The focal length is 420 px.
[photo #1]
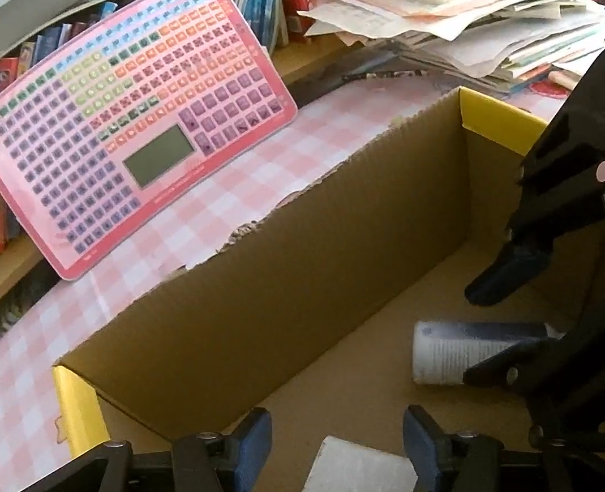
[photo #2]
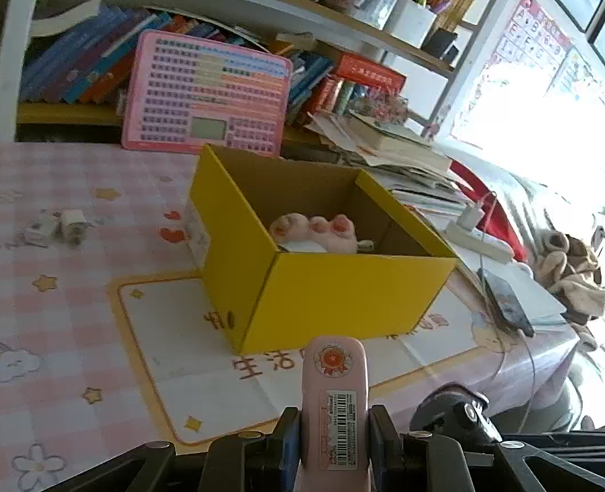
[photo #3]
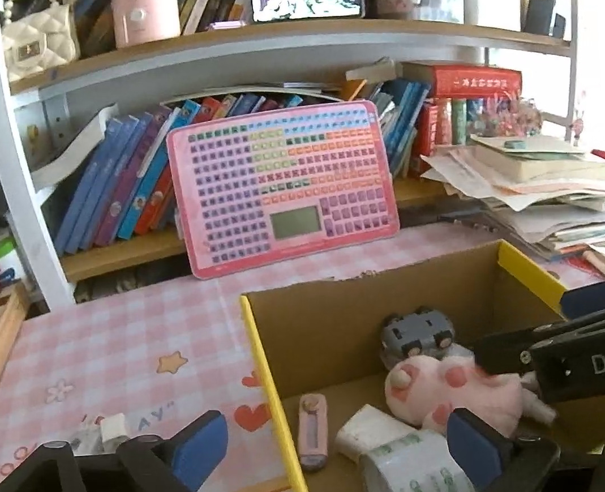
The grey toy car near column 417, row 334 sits 332 mm from the camera.
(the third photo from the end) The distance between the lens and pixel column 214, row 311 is 187 mm.
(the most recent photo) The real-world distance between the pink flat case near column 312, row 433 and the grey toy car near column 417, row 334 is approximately 117 mm.
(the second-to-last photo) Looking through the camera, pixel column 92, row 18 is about 599 mm away.
